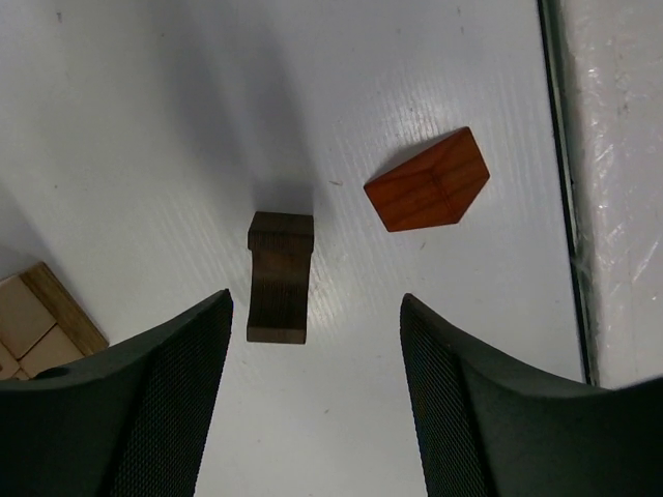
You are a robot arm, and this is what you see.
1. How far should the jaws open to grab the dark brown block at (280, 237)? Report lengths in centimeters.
Looks like 2.9 centimeters.
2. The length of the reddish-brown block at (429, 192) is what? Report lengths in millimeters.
It's 57 millimeters long.
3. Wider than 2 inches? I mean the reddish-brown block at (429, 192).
No.
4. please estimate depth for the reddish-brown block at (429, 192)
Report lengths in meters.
0.182 meters, roughly.
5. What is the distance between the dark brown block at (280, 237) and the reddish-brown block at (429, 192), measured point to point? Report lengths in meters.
About 0.070 meters, straight-line.
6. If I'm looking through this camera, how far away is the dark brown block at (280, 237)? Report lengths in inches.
Roughly 7.2 inches.
